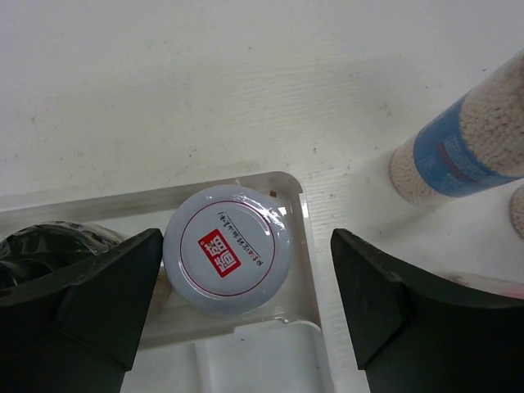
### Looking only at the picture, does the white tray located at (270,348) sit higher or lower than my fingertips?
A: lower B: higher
A

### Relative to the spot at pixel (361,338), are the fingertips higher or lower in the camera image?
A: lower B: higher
B

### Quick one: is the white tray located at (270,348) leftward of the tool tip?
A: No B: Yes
A

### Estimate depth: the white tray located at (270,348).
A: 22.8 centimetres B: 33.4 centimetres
A

